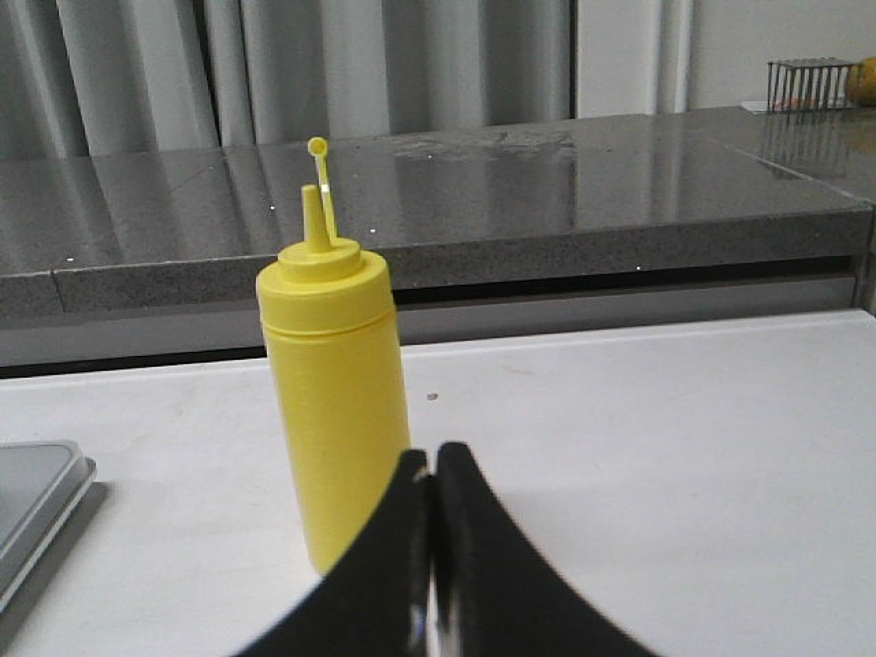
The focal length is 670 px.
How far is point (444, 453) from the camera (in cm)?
10.7
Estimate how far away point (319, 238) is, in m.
0.307
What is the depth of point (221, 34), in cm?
106.1
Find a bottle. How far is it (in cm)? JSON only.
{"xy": [330, 329], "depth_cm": 29.5}
